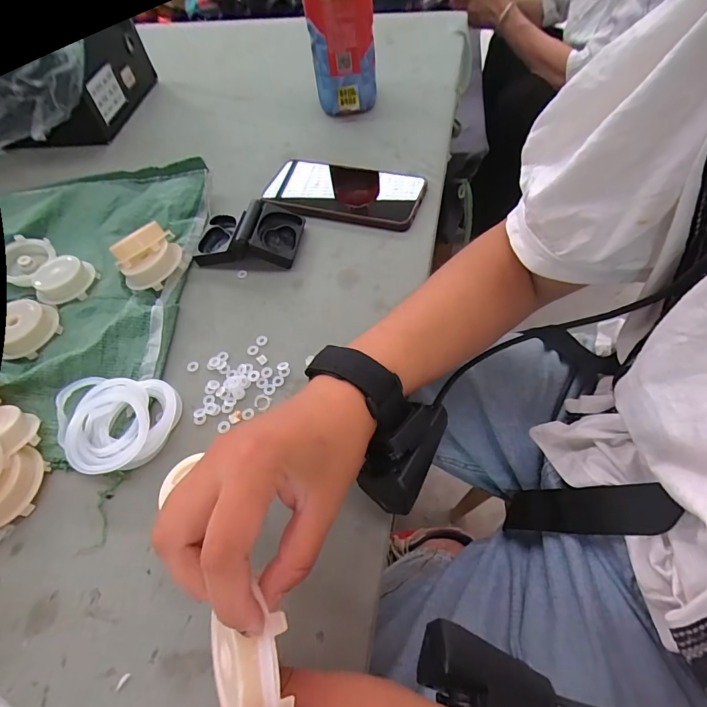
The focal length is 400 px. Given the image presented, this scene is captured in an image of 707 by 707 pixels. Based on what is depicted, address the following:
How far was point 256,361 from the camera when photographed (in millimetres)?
324

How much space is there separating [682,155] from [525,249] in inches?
3.77

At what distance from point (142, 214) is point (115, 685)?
39.3 centimetres

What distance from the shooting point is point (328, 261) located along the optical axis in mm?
384

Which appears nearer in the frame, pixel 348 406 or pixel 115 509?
pixel 348 406

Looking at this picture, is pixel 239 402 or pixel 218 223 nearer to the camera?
pixel 239 402

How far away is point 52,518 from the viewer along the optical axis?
0.873 ft

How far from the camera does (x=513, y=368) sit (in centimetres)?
37.7

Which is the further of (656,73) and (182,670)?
(182,670)

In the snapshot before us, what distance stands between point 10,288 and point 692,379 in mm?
537

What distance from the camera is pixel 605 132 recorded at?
0.193 m

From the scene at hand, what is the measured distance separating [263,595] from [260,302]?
0.804ft

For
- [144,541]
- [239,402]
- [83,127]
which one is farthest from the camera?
[83,127]

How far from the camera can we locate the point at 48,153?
527 mm

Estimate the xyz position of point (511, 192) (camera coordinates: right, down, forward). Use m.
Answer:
(0.380, -0.386, 0.957)

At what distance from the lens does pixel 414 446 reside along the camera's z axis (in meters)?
0.232

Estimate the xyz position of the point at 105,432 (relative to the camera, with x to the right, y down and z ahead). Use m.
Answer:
(-0.177, 0.056, 0.284)

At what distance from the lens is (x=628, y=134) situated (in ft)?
0.619

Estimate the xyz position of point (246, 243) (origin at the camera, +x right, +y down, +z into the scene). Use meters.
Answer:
(-0.097, -0.100, 0.363)

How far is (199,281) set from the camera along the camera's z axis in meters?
0.387

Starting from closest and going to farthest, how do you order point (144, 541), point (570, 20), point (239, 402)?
point (144, 541), point (239, 402), point (570, 20)

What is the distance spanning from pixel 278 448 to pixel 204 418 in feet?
0.489

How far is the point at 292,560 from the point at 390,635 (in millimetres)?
210
